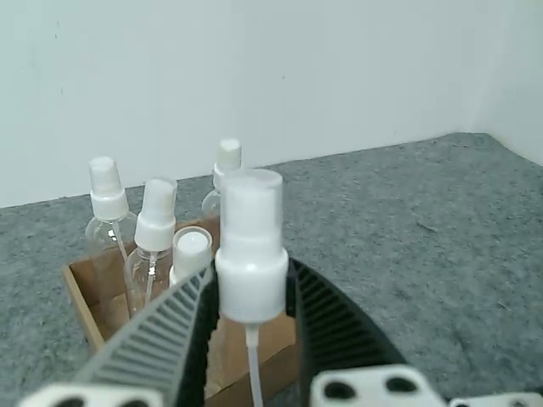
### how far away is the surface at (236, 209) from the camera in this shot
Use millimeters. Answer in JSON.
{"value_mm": 119}

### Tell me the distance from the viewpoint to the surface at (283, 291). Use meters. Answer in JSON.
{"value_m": 0.125}

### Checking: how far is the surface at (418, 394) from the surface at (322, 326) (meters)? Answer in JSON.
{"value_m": 0.028}

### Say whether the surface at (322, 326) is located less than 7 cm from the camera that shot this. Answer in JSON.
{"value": false}

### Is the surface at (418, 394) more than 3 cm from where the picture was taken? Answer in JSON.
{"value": true}

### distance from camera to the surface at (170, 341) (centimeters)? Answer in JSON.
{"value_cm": 8.9}

